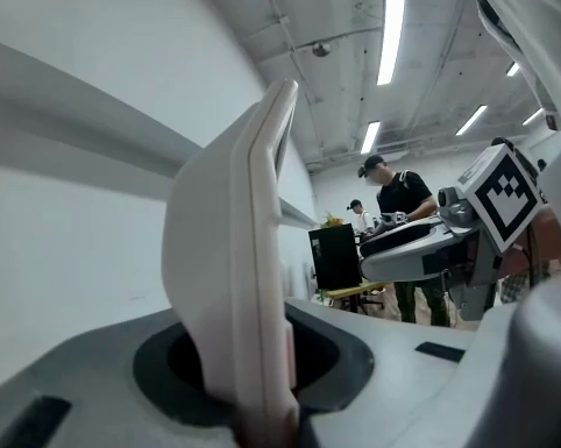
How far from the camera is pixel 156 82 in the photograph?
0.306 meters

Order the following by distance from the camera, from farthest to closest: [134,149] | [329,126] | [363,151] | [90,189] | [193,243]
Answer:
[363,151] > [329,126] > [134,149] > [90,189] > [193,243]

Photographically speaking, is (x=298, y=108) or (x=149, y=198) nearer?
(x=149, y=198)

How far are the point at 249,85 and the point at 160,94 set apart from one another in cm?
115.6

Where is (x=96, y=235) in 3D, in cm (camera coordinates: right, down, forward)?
(-42.8, 3.8, 27.8)

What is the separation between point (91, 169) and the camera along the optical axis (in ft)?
0.873

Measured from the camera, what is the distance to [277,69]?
1.733 meters

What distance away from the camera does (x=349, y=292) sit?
47.86 inches

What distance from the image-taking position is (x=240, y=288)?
2.46 inches

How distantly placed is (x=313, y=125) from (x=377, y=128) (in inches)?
47.26

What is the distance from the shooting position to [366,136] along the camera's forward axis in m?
3.139

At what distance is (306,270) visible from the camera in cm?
272.0

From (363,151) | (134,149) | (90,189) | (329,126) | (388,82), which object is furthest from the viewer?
(363,151)

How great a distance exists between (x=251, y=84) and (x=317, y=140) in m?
2.632

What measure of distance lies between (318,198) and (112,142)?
4.525 meters

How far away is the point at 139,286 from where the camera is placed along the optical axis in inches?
14.76

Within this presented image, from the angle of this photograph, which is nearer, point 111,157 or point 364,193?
point 111,157

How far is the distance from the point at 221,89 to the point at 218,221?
3.080 ft

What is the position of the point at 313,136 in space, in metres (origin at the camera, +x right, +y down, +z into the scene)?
(0.738, -1.805, 3.438)

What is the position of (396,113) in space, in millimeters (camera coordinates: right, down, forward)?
(2590, -2283, 3123)

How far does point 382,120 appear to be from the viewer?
3.351 metres

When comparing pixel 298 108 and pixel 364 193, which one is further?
pixel 364 193

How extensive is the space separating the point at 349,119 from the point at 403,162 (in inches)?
87.23
